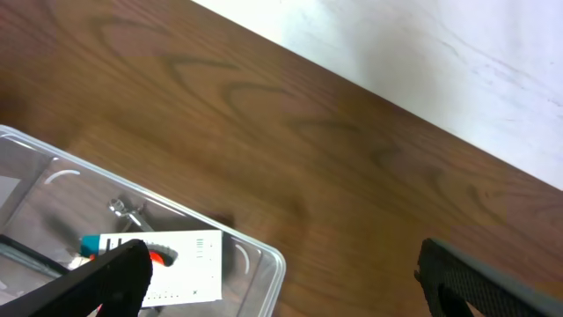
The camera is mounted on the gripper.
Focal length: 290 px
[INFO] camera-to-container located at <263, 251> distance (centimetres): 37
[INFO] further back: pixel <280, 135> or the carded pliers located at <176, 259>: pixel <280, 135>
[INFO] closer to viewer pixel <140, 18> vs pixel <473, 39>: pixel <473, 39>
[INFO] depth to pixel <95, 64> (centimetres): 38
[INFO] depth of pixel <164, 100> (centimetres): 39
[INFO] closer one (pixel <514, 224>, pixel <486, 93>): pixel <486, 93>
